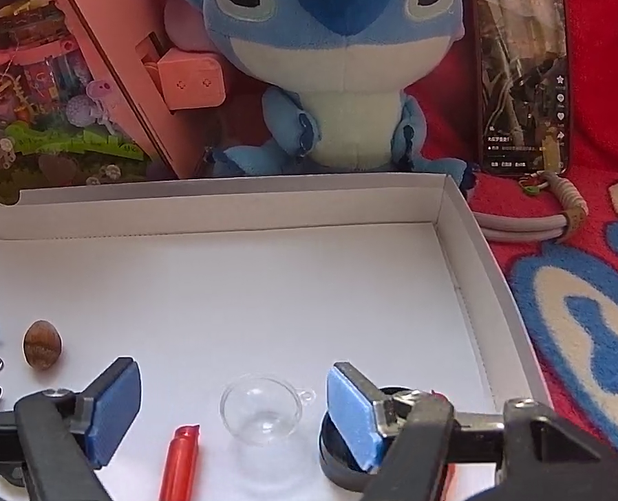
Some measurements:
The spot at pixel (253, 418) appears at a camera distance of 19.6 cm.
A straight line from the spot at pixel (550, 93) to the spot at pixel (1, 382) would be 38.9 cm long.
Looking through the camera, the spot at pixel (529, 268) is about 26.5 cm away.
